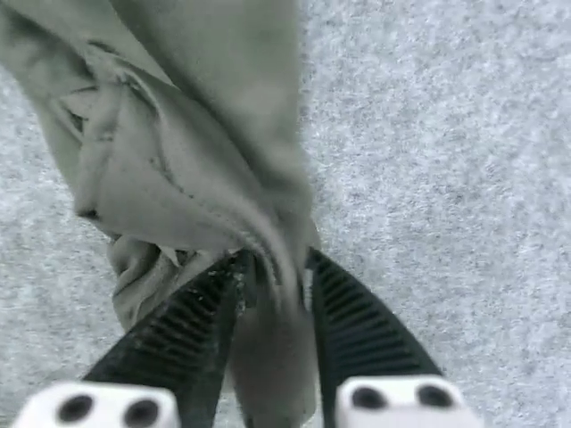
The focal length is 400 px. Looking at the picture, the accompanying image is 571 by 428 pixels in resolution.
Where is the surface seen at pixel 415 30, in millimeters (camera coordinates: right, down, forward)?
(47, -62, 142)

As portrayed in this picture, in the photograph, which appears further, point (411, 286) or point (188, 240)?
point (411, 286)

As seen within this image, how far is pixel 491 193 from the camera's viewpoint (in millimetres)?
171

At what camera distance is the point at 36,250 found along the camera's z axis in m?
0.17

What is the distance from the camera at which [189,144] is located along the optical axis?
132mm

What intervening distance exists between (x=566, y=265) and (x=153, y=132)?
7.54 inches

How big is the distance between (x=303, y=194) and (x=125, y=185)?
0.07 m

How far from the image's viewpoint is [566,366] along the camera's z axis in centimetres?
22.0

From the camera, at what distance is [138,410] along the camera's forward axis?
0.239 ft

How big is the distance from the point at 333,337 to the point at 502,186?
0.385 feet

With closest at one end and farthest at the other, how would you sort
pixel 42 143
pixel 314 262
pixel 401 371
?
1. pixel 401 371
2. pixel 314 262
3. pixel 42 143

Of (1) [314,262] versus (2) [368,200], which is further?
(2) [368,200]

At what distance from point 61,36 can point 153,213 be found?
0.209 ft

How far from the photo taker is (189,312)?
101 millimetres

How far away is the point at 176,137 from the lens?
132mm

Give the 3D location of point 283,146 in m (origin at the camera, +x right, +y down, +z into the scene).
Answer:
(0.001, -0.022, 0.146)

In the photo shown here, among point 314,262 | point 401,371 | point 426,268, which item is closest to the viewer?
point 401,371

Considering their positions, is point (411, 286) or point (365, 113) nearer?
point (365, 113)

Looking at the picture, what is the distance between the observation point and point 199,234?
0.477 feet

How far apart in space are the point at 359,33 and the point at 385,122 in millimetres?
34

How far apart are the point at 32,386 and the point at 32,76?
15.7 cm

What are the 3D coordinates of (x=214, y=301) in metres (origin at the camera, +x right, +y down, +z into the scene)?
(-0.017, 0.025, 0.107)

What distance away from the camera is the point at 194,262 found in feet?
0.51
